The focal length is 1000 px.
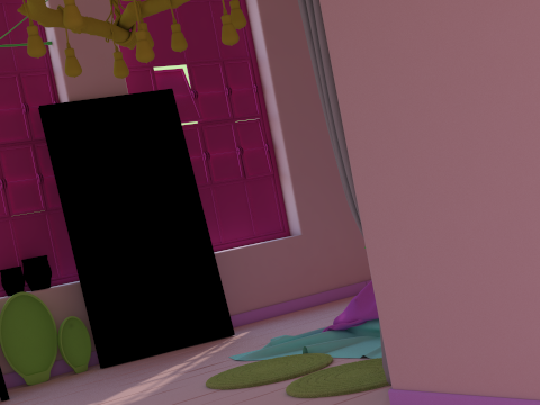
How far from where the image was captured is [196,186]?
8.74 m

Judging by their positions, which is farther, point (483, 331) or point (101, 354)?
point (101, 354)

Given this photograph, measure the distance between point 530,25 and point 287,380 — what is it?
9.97 feet

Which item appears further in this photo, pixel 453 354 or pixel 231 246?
pixel 231 246

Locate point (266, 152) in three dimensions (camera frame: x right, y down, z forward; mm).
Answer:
(-32, -487, 9824)

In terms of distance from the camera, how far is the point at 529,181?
141 inches

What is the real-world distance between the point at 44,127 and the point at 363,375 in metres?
4.14

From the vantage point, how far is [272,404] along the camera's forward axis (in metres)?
5.24

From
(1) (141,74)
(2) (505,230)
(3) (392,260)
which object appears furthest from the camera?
(1) (141,74)

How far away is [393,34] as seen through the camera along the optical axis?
4092mm

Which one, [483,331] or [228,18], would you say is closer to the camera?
[483,331]

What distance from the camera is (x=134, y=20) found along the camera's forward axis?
22.2 ft

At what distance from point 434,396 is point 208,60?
235 inches

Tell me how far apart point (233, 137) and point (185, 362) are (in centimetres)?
282

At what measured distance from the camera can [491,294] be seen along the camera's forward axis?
3837 millimetres

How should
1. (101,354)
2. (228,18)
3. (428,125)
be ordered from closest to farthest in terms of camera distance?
1. (428,125)
2. (228,18)
3. (101,354)

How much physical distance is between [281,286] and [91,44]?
2.79m

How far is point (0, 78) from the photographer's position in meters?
8.56

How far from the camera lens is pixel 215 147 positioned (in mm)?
9543

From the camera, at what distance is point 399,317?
171 inches

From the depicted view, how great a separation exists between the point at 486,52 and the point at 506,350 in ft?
3.77

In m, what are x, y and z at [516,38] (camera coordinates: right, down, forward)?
(0.88, -0.59, 3.53)

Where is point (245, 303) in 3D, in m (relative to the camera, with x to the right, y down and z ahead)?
(-0.22, 0.94, 9.29)
